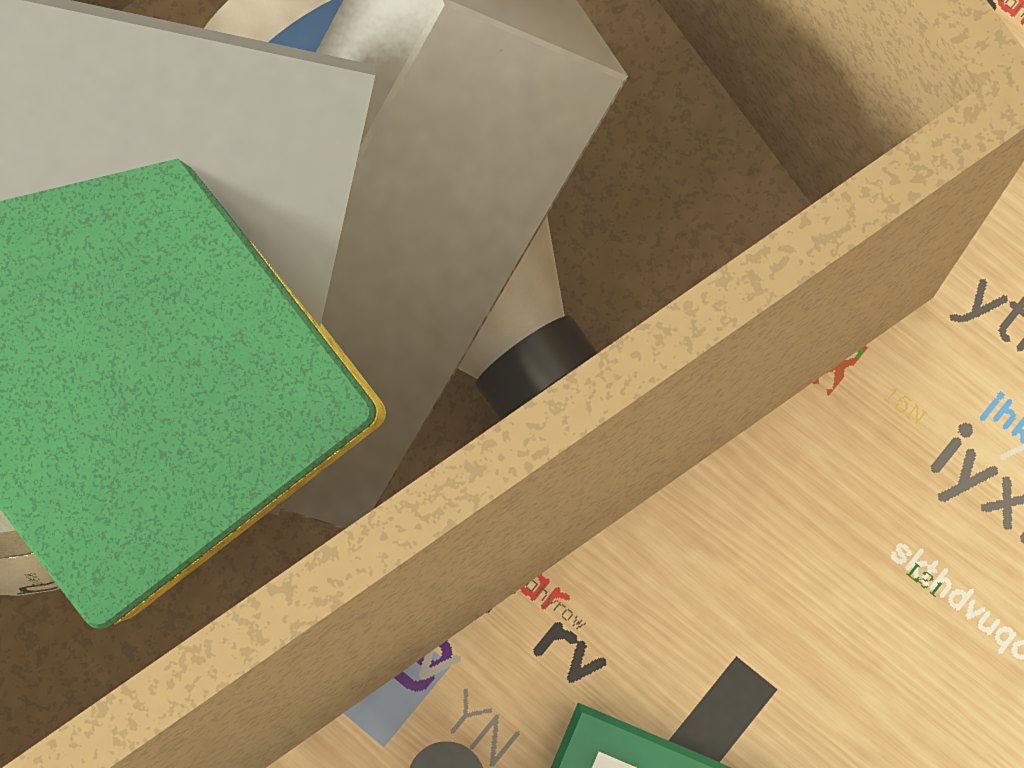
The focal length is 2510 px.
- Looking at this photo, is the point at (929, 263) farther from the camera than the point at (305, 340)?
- yes
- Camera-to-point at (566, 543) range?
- 621 mm
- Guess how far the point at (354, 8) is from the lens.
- 566 mm
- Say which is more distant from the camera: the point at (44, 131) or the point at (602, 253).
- the point at (602, 253)
